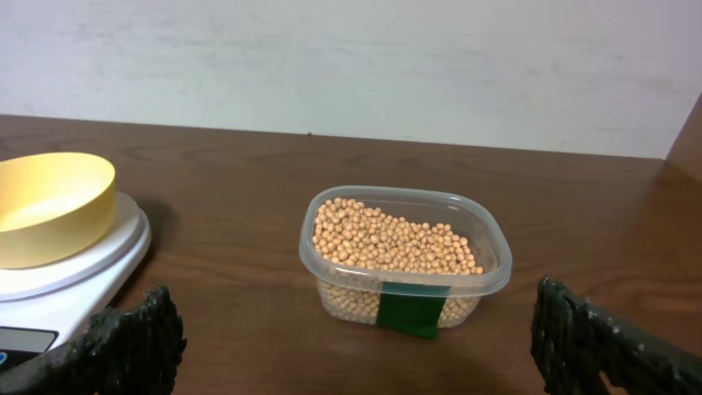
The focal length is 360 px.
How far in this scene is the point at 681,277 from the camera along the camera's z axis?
0.37 metres

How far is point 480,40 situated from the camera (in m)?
0.53

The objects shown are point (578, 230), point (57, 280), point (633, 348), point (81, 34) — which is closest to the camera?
point (633, 348)

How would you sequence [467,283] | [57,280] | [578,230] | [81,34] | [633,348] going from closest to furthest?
[633,348] → [467,283] → [57,280] → [578,230] → [81,34]

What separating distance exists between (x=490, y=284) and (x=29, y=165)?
39.3cm

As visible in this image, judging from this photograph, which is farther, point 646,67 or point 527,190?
point 646,67

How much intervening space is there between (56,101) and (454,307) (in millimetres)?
684

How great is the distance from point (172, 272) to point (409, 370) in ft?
0.73

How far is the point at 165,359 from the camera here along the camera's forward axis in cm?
8.9

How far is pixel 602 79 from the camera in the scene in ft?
1.84

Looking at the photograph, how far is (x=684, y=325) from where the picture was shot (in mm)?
314

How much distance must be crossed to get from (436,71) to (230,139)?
342mm

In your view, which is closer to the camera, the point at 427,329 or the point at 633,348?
the point at 633,348

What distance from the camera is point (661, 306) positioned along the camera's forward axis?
0.33 metres

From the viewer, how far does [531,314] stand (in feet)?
1.02

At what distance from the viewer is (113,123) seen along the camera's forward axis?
1.962ft

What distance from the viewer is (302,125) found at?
601mm

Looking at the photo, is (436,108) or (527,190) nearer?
(527,190)

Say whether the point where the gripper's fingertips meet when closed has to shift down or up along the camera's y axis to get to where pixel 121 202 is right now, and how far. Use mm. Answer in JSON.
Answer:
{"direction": "up", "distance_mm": 28}

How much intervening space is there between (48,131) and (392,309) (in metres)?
0.61

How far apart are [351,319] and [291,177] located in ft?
0.82

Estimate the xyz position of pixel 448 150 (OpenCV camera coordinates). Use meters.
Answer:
(0.167, -0.074, 0.593)

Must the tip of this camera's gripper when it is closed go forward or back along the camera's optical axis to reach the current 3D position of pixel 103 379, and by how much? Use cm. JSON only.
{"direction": "back", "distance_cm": 2.5}

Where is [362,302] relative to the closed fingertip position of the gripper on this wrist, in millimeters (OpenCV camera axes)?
(11, 44, 169)

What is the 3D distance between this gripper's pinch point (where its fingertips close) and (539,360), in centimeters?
4.8

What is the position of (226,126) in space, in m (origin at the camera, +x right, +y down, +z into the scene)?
(-0.205, -0.117, 0.601)

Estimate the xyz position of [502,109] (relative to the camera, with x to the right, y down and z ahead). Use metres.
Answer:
(0.256, -0.142, 0.585)
